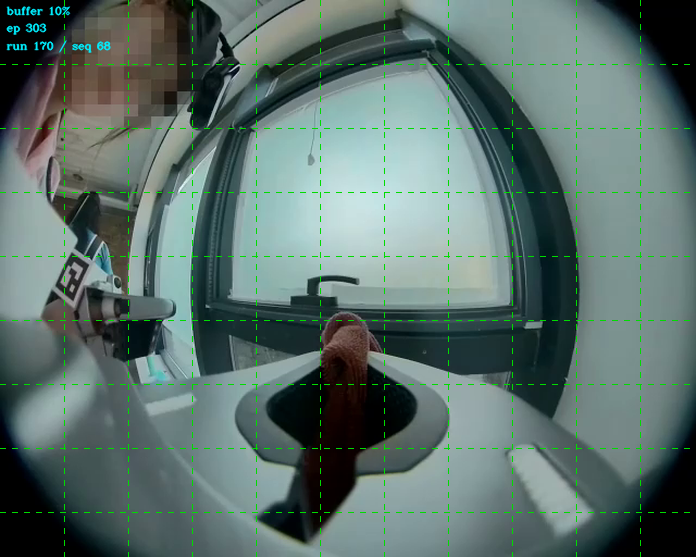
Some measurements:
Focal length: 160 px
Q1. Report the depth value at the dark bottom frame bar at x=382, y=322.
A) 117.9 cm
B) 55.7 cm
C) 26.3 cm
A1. C

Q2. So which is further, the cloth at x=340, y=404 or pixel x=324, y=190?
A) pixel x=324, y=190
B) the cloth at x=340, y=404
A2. A

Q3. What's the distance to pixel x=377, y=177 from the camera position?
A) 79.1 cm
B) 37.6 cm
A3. B

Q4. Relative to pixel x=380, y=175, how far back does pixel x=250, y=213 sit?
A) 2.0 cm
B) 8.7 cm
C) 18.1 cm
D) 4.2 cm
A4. C

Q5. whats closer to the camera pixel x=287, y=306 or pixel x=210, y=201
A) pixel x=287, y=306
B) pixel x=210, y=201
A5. A

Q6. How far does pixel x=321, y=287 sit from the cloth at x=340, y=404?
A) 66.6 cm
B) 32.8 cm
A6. B

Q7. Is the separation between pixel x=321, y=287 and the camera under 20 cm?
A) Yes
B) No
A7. B

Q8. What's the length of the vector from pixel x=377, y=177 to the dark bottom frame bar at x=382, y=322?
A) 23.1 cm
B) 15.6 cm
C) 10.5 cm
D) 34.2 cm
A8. D

